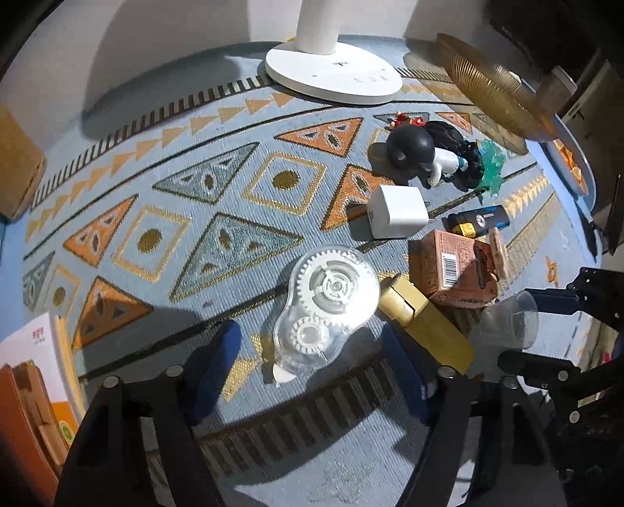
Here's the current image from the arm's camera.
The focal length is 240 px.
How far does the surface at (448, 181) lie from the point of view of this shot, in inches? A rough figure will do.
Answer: Its depth is about 7 in.
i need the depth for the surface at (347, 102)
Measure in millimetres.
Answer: Looks like 187 mm.
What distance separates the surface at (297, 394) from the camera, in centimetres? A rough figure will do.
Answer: 11 cm.
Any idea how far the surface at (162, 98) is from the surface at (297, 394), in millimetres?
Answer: It's about 292 mm.
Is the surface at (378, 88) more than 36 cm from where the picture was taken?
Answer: No
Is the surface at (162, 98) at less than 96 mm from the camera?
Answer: No
